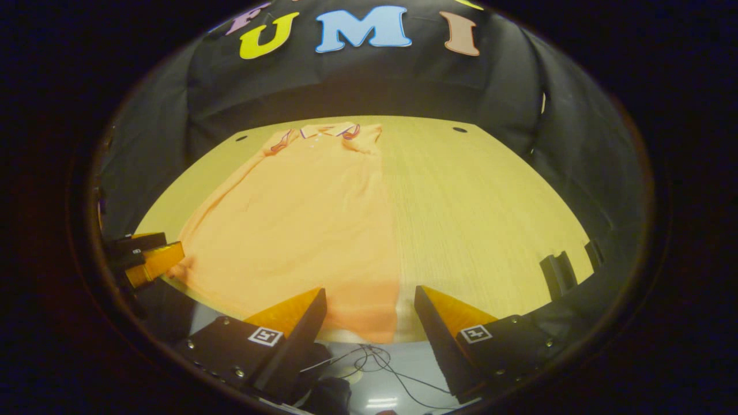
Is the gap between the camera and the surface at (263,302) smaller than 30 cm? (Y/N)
Y
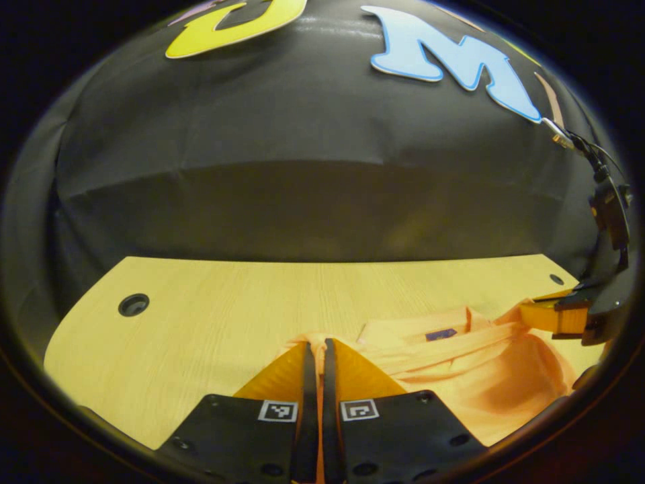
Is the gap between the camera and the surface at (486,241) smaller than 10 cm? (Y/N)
N
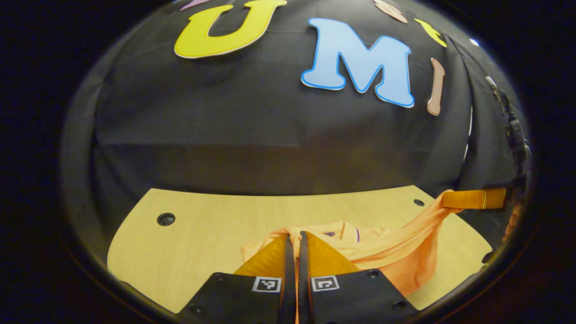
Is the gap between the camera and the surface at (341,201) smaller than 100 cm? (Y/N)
Y
